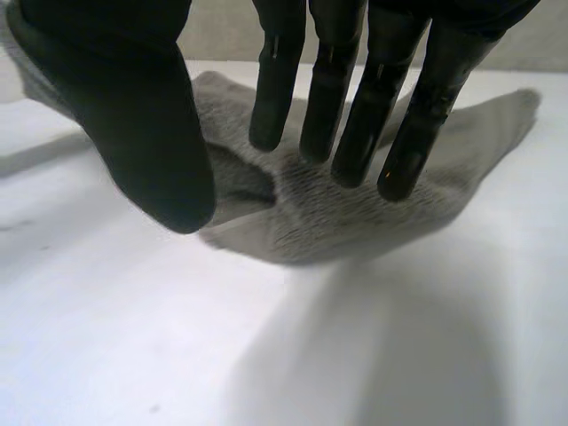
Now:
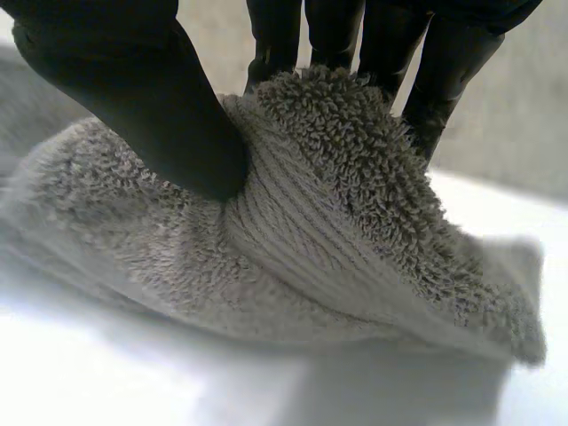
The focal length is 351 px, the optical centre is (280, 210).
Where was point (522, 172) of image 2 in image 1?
[531, 65]
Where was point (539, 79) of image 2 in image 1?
out of view
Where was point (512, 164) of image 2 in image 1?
[521, 59]
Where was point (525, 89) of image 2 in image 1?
out of view
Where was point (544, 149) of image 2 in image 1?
[549, 38]
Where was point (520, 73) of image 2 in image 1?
out of view
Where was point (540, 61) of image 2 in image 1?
out of view
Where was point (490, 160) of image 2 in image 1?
[500, 60]
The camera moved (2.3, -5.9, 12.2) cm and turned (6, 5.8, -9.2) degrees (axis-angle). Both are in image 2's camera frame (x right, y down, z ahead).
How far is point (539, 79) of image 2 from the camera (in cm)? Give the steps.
Match in image 1: out of view, so can't triangulate
Depth ~ 49.1 cm
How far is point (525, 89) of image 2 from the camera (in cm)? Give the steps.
Match in image 1: out of view, so can't triangulate
Depth ~ 50.2 cm
